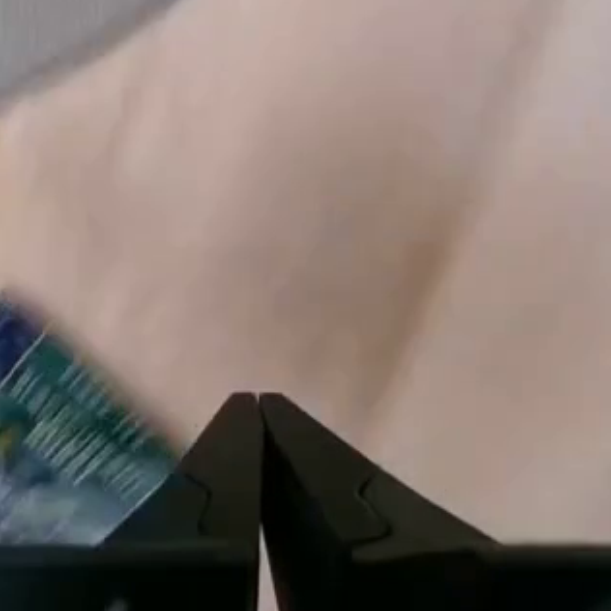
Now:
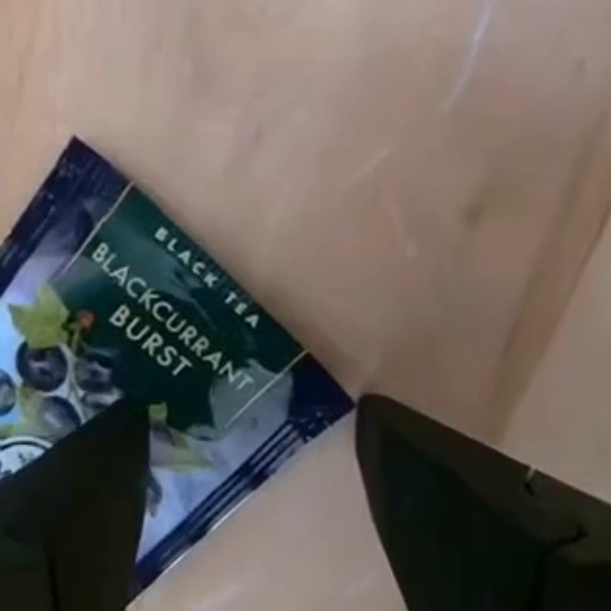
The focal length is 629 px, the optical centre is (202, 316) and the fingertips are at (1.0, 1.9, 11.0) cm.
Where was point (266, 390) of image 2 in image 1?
[152, 488]
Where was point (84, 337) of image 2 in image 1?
[11, 444]
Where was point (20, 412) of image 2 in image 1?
out of view
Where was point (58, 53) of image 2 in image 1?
out of view
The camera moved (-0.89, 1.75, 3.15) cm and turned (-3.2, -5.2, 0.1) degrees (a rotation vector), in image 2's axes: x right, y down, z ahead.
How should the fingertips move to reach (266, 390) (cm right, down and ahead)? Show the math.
In image 1: (152, 488)
Lens distortion: small
Corrected for the turn = (152, 488) rotated by (3.2, 5.2, -0.1) degrees = (210, 450)
Parallax in y = 450 - 390 = 60 px
Pixels from centre = 450 - 316 = 134 px
Depth = (focal length * move down - pixels from centre * move ahead) / parallax = (629 * 1.75 - 134 * 3.15) / 60 = (1100.75 - 422.1) / 60 = 678.65 / 60 = 11.3 cm
Right of the camera = (x - centre x) * depth / focal length = (266 - 202) * 11.3 / 629 = 1.1 cm
Down from the camera = (y - centre y) * depth / focal length = (390 - 316) * 11.3 / 629 = 1.3 cm
Offset = (right, down, depth) - fingertips = (1.1, 1.3, 11.3) - (1.0, 1.9, 11.0) = (0.1, -0.6, 0.3) cm
Between the fingers? maybe
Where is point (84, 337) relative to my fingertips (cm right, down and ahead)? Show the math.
In image 1: (11, 444)
Lens distortion: small
Corrected for the turn = (11, 444) rotated by (3.2, 5.2, -0.1) degrees = (74, 406)
Parallax in y = 406 - 337 = 69 px
Pixels from centre = 406 - 316 = 90 px
Depth = (focal length * move down - pixels from centre * move ahead) / parallax = (629 * 1.75 - 90 * 3.15) / 69 = (1100.75 - 283.5) / 69 = 817.25 / 69 = 11.8 cm
Right of the camera = (x - centre x) * depth / focal length = (84 - 202) * 11.8 / 629 = -2.2 cm
Down from the camera = (y - centre y) * depth / focal length = (337 - 316) * 11.8 / 629 = 0.4 cm
Offset = (right, down, depth) - fingertips = (-2.2, 0.4, 11.8) - (1.0, 1.9, 11.0) = (-3.2, -1.5, 0.8) cm
Between the fingers? maybe
